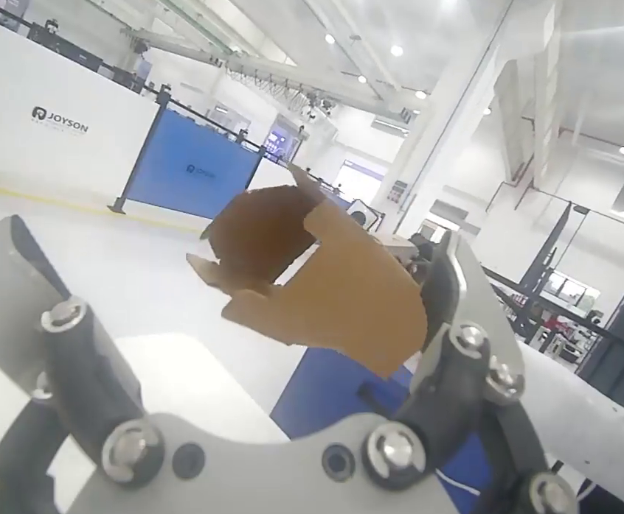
Work out how far the surface at (102, 292) is from the camera's viewpoint. Report lengths in metres. Answer: 1.89 meters
I want to know how far the surface at (77, 272) is from the camera. Report lengths in metres. Answer: 1.92 meters
Between the surface at (102, 292) and the surface at (77, 272), how far is it? Report lengths in metres. Answer: 0.22 meters
Is the surface at (509, 19) more distant from the camera than 2 meters? Answer: yes
does the surface at (599, 51) sit further than 10 meters away from the lens Answer: no
How long would a straight line from the surface at (108, 249) to the surface at (33, 358) be? Report lengths in metres. Answer: 2.69 meters
